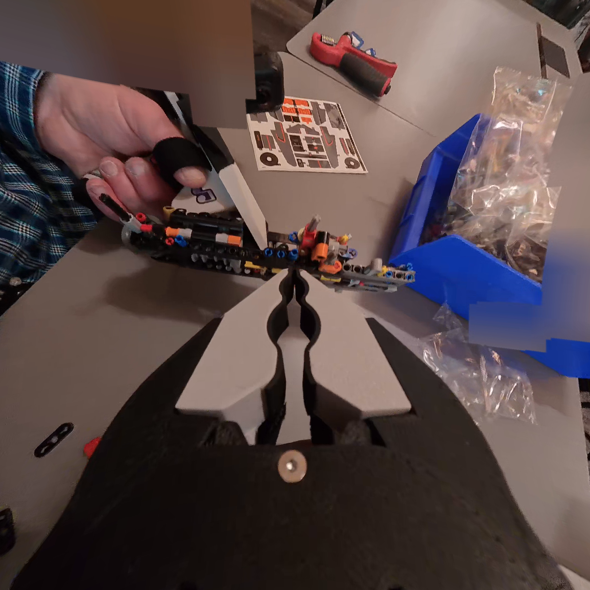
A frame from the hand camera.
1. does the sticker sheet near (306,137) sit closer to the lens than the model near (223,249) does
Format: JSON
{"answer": false}
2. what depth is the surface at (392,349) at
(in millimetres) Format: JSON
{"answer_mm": 82}
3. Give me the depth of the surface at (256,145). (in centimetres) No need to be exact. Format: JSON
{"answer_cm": 33}
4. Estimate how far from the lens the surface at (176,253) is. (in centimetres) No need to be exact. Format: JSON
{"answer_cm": 17}
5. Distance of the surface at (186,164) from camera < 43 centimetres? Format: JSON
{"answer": true}
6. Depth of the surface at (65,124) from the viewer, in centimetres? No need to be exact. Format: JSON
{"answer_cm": 19}
